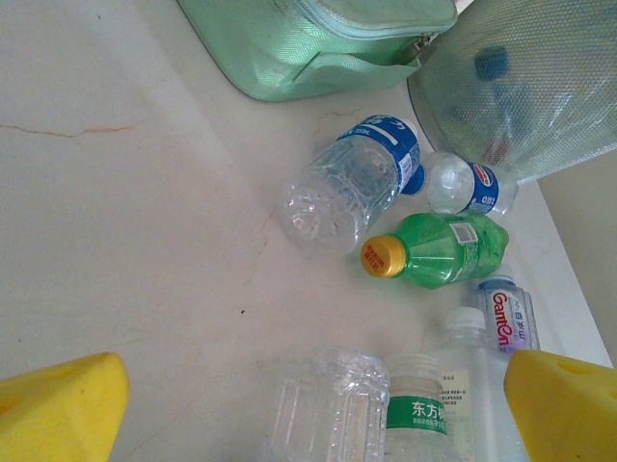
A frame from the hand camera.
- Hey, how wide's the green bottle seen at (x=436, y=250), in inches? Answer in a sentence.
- To grasp the green bottle seen at (x=436, y=250), the gripper must open about 2.3 in.
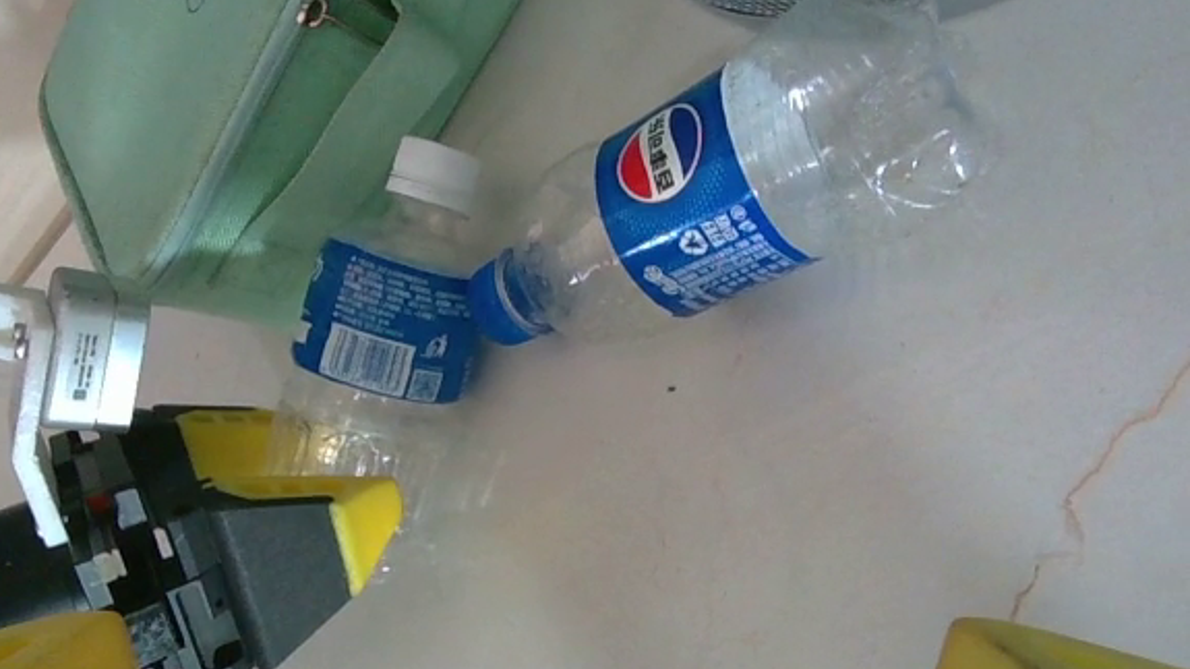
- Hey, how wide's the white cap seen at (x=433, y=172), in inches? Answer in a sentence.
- To grasp the white cap seen at (x=433, y=172), the gripper must open about 0.8 in.
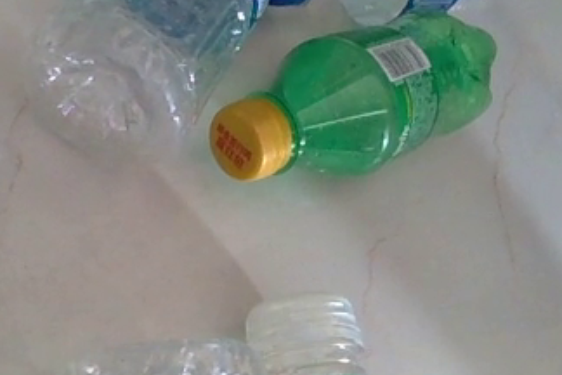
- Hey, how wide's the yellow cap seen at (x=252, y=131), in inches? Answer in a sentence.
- To grasp the yellow cap seen at (x=252, y=131), the gripper must open about 1.2 in.
